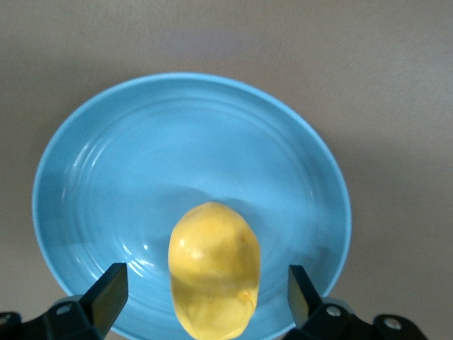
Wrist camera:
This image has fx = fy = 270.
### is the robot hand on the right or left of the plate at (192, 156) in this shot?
right

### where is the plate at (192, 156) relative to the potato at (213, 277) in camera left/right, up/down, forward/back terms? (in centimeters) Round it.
left 1; up 6; forward 3

